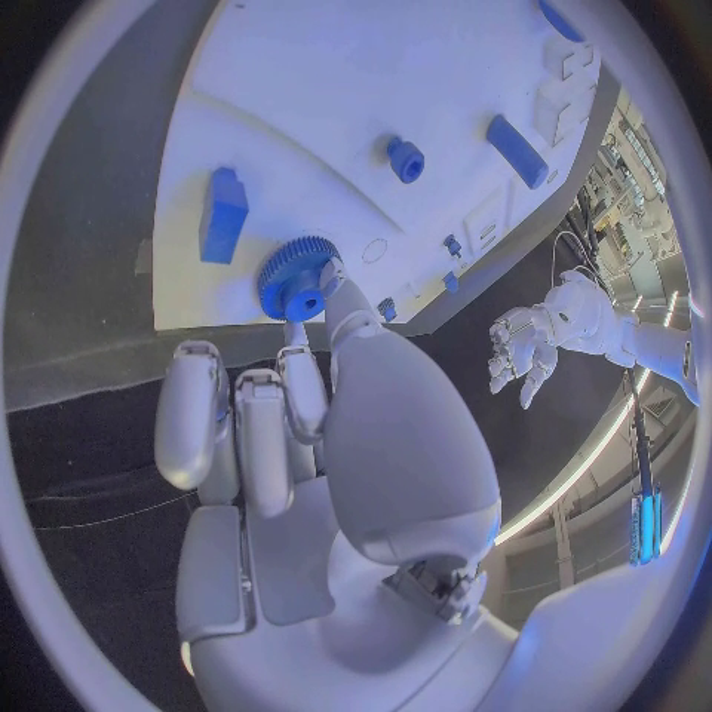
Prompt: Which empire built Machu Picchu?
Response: The Inca Empire

Prompt: Along the viewing direction, how far away is the spot at column 484, row 224? Tell me briefly.
Response: 18 cm from the camera.

Prompt: What's the range from the camera to the spot at column 266, row 349? Tell me briefly.
Response: The depth is 21 cm.

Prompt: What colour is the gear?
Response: The gear is blue.

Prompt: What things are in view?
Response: Robot hands, a gear, a bolt, a cylinder, a block, small parts, a board

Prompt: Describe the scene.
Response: A robot hand is pinching a toothed part at the edge of a pale board, where several other plastic parts are laid out. A second robot hand hangs in the open to the right, with bright strip lights and equipment behind it.

Prompt: Which is farther out, the spot at column 469, row 205 or the point @ column 292, row 284? Tell me briefly.
Response: The spot at column 469, row 205 lies farther out.

